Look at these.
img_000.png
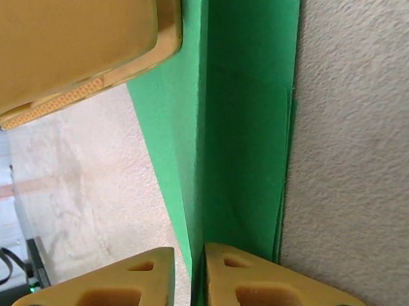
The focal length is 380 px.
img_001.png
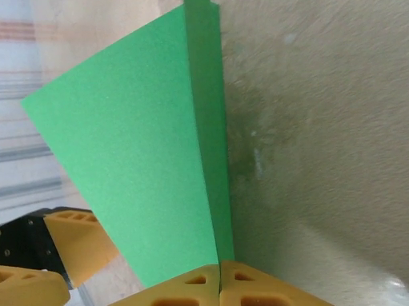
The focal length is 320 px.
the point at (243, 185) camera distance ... 13 centimeters
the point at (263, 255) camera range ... 13 centimeters
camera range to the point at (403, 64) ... 7 centimeters
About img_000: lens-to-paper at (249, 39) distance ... 8 centimeters
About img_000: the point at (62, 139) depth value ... 26 centimeters
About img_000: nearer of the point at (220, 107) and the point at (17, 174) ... the point at (220, 107)
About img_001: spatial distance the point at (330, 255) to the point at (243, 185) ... 5 centimeters
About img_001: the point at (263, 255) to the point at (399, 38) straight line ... 9 centimeters
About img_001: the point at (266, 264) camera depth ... 13 centimeters
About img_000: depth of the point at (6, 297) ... 44 centimeters
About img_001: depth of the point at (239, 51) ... 12 centimeters
